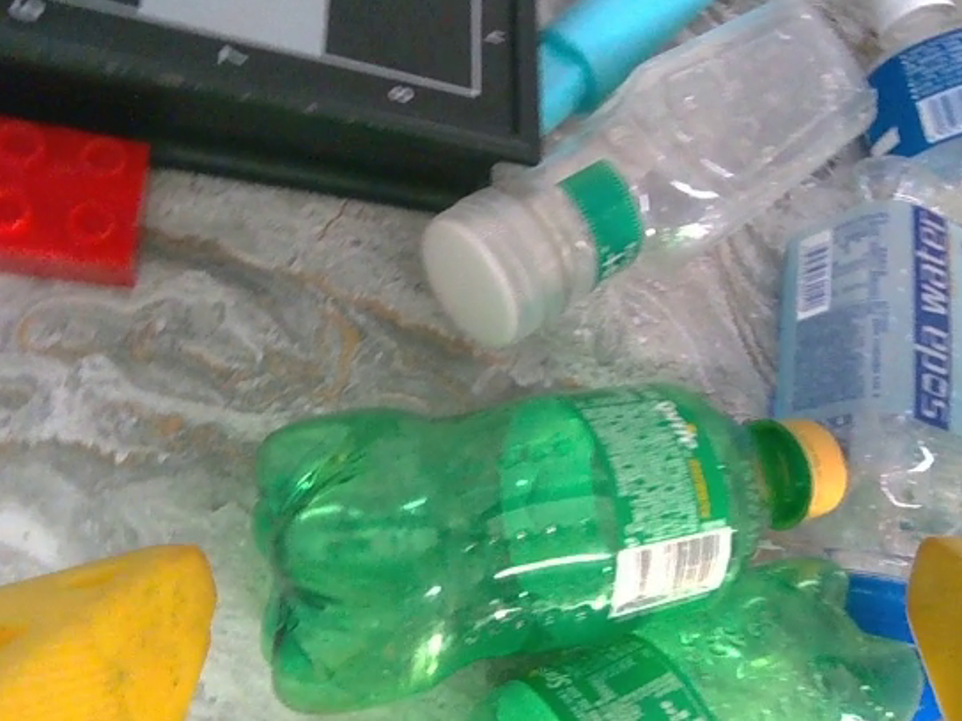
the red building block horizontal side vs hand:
Left.
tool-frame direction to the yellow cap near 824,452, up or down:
In gripper coordinates, the vertical direction toward the yellow cap near 824,452 is down.
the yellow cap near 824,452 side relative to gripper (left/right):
Right.
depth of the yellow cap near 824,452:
8 inches.
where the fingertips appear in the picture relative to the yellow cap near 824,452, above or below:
Below.
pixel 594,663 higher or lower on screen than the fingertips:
Lower.
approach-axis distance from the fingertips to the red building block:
3 inches.
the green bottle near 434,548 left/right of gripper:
Left.
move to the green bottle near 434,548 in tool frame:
Left by 1 inch, then down by 1 inch, then forward by 1 inch.
